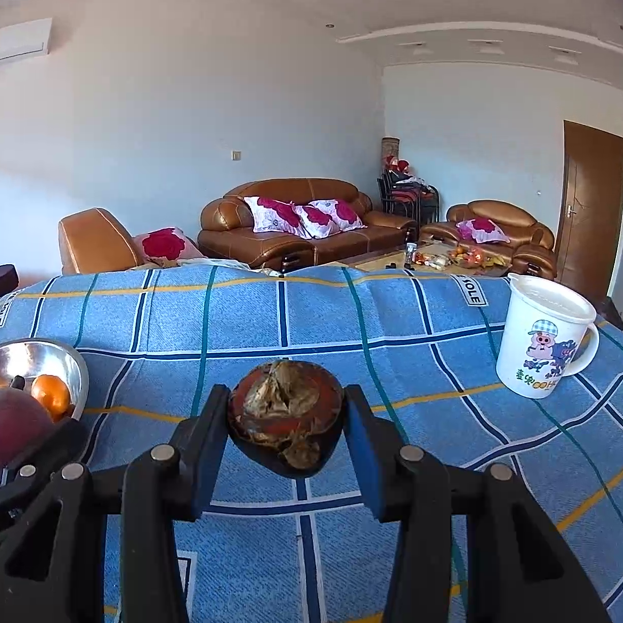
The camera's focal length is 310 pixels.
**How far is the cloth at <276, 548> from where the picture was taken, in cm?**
13.4

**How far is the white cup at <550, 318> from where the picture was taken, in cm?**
19.2

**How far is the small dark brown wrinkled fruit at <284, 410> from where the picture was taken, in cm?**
9.9

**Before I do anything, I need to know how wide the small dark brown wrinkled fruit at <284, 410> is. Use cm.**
4.1

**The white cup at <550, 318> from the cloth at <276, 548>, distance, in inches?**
10.4

